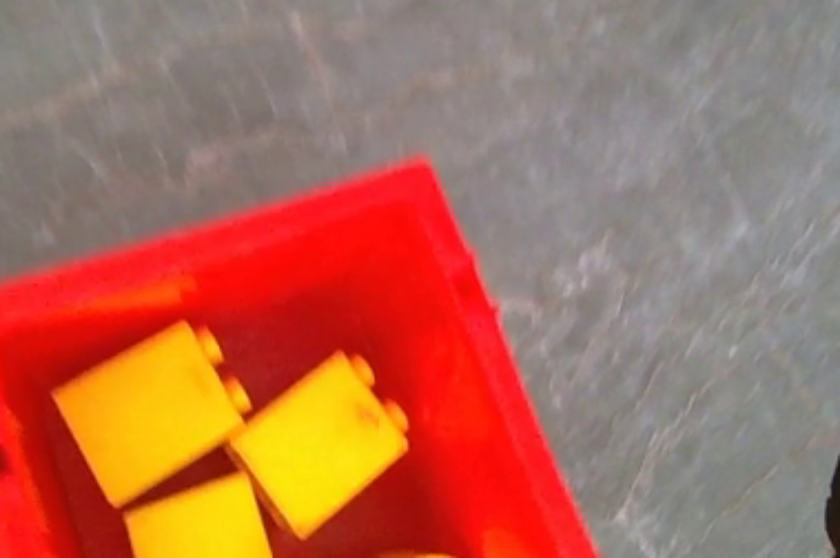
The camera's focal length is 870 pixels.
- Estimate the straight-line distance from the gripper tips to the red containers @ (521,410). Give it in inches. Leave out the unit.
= 4.7
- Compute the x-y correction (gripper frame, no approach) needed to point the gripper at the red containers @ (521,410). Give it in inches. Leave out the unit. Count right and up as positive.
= 1.2, -2.8
